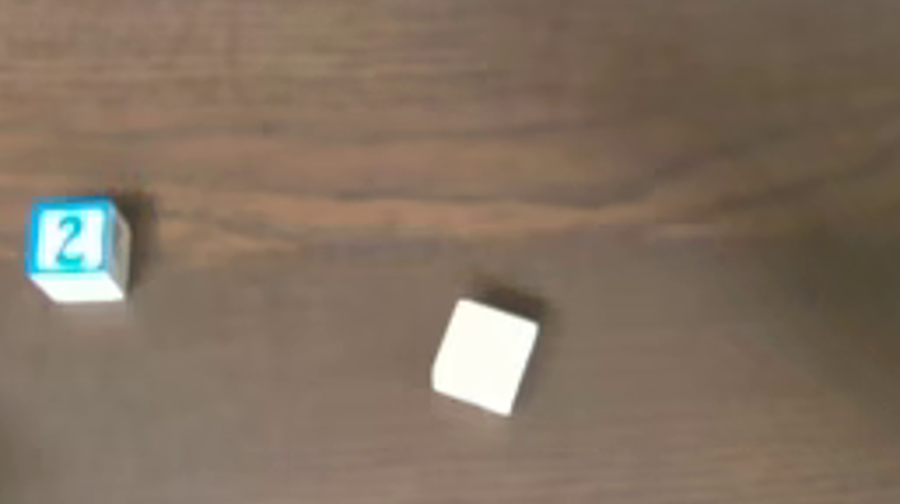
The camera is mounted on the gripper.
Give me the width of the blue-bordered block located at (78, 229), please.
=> Maybe 1.4 in.
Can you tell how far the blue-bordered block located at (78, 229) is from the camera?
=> Around 16.6 in.
